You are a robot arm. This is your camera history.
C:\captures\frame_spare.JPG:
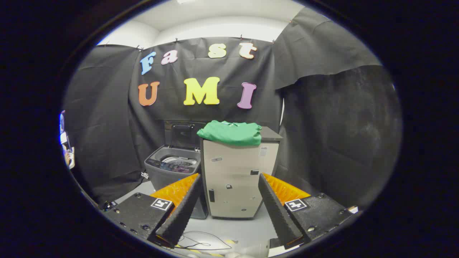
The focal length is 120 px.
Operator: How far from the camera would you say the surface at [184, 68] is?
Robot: approx. 94.4 cm
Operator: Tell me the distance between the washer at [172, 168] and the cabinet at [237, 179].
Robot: approx. 36.5 cm
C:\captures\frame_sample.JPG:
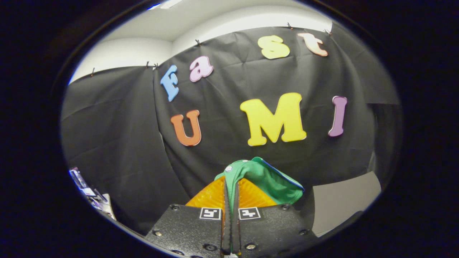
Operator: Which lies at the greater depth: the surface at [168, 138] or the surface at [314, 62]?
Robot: the surface at [168, 138]
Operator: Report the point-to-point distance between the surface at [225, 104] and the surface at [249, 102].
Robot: approx. 14.7 cm
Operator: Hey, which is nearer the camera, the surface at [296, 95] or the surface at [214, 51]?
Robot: the surface at [296, 95]
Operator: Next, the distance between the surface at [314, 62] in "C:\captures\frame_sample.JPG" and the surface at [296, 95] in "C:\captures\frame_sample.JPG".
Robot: approx. 30.3 cm
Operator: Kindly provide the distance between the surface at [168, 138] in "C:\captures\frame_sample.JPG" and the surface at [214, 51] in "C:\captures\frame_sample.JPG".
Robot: approx. 87.0 cm
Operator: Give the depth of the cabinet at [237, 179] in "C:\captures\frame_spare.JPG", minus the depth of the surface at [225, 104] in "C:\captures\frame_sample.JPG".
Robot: -13.1 cm
